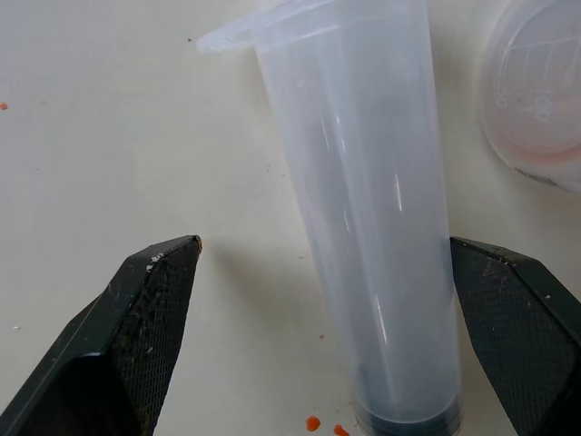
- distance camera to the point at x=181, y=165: 10.6 cm
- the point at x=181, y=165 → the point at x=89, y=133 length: 2.7 cm
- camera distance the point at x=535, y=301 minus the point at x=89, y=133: -3.9 cm
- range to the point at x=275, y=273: 11.6 cm
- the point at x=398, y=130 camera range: 7.8 cm
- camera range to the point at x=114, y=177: 10.6 cm
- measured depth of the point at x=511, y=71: 9.8 cm
